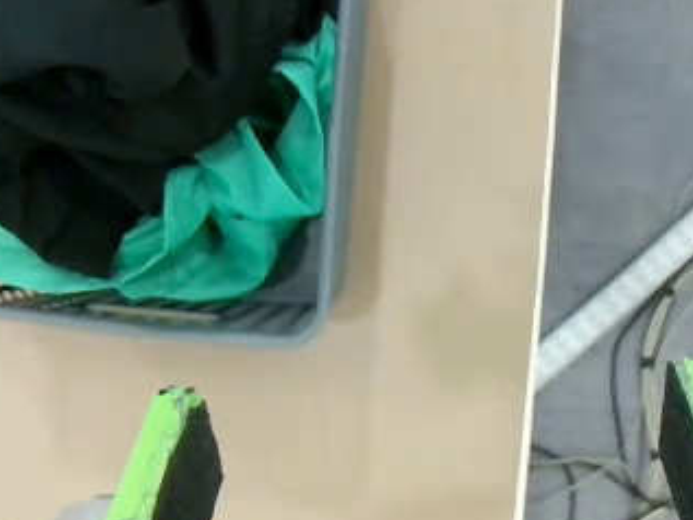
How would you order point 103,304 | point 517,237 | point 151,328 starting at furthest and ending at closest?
point 517,237 > point 103,304 > point 151,328

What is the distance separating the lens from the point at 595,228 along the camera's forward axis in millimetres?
1397

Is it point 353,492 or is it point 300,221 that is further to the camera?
point 353,492

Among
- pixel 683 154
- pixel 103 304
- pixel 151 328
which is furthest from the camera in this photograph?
pixel 683 154

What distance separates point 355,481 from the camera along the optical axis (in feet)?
1.720

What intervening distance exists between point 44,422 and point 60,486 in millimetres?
49

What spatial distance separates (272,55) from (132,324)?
158 mm

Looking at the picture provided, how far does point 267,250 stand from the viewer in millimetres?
451

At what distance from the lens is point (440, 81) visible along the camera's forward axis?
51.3 centimetres

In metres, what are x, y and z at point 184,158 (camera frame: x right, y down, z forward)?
(-0.081, -0.050, 0.390)

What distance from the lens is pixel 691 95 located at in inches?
53.59

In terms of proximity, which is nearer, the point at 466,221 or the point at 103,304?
the point at 103,304

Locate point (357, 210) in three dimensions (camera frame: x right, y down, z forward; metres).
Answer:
(0.007, -0.032, 0.519)

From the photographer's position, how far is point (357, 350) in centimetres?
52.2

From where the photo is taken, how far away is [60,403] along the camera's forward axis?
0.554 meters

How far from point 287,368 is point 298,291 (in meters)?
0.082

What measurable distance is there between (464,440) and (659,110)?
1068 millimetres

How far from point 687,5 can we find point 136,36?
52.36 inches

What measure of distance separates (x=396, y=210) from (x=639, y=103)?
1.029 m

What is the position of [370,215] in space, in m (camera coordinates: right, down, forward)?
(0.015, -0.029, 0.518)

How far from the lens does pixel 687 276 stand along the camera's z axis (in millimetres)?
1369

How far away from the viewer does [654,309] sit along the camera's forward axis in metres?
1.377
